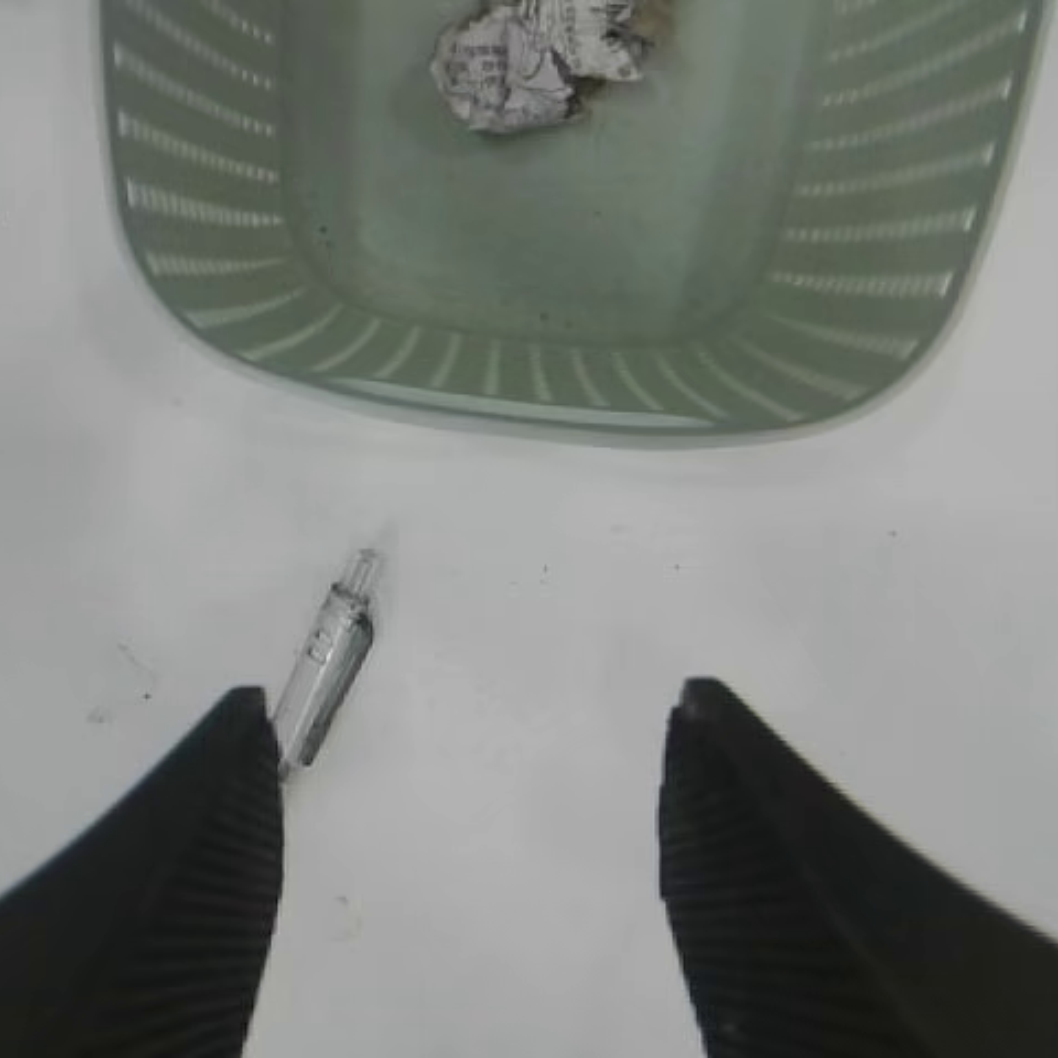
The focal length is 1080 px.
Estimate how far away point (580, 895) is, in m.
0.29
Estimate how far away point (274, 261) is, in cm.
25.0
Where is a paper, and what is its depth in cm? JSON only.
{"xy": [510, 67], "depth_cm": 24.5}
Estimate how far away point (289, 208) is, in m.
0.26
